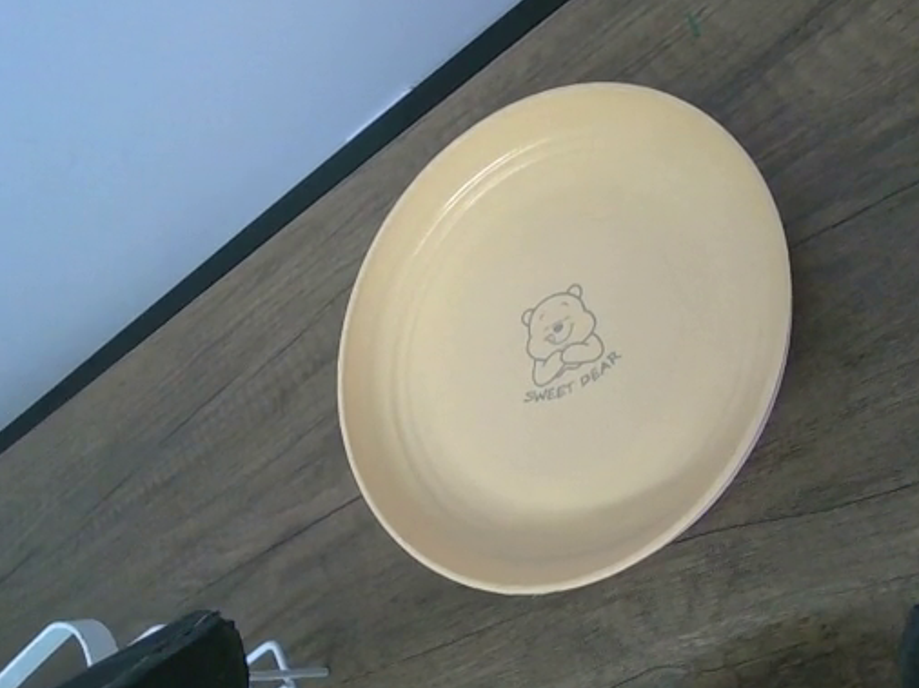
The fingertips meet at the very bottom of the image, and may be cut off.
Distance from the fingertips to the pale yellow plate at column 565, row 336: 20 cm.
